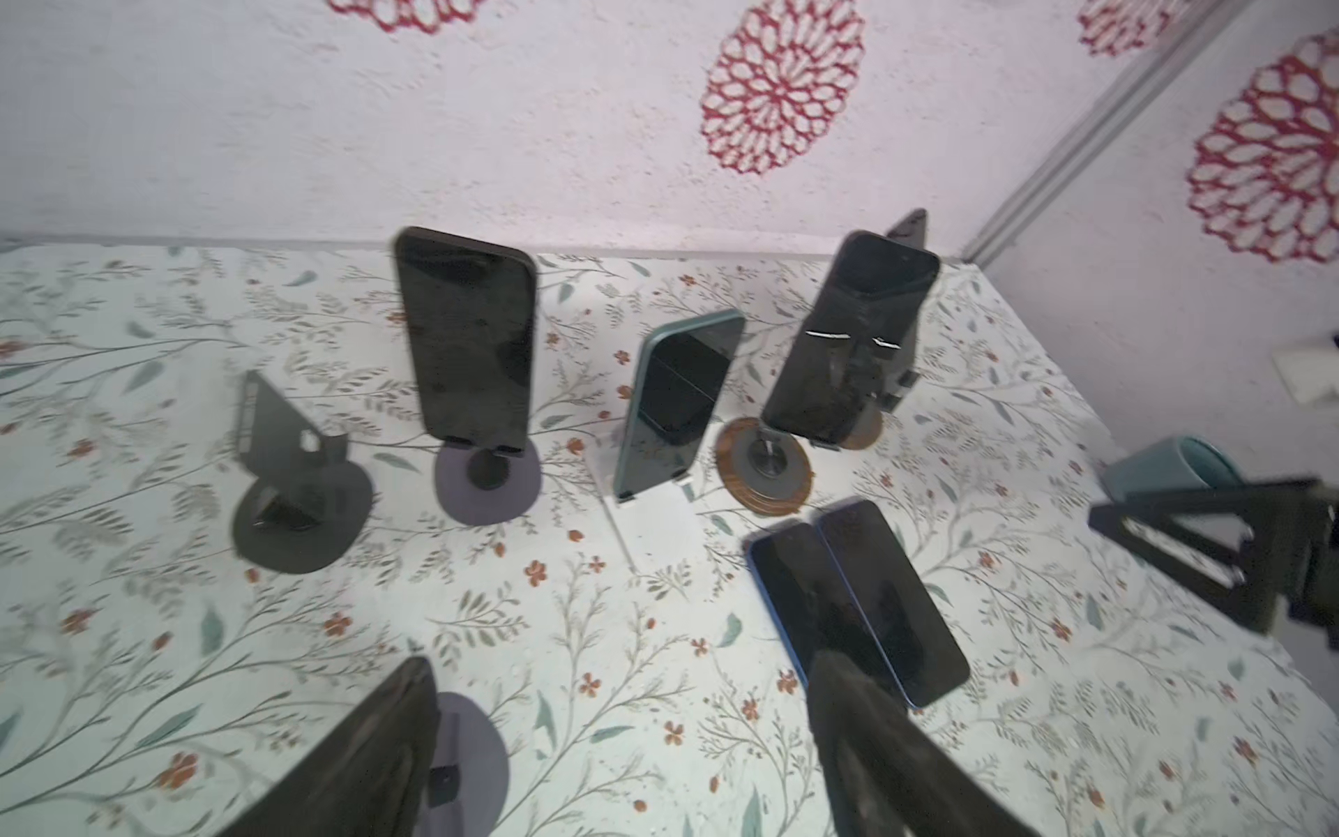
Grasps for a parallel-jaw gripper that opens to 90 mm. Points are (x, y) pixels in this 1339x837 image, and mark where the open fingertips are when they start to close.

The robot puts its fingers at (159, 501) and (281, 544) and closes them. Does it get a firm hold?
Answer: No

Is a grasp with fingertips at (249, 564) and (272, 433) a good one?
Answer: No

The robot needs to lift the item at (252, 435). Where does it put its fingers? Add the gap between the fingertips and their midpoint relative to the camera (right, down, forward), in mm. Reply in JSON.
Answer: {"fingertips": [[262, 507], [285, 389]], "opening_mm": 71, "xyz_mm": [-200, 16, 264]}

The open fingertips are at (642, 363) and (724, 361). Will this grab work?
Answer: No

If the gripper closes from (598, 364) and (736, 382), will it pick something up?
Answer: No

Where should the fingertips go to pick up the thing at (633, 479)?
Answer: [[619, 359], [750, 365]]

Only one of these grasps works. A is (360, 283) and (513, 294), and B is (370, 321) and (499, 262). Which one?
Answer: B

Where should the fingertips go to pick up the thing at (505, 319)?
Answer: [[382, 276], [553, 308]]

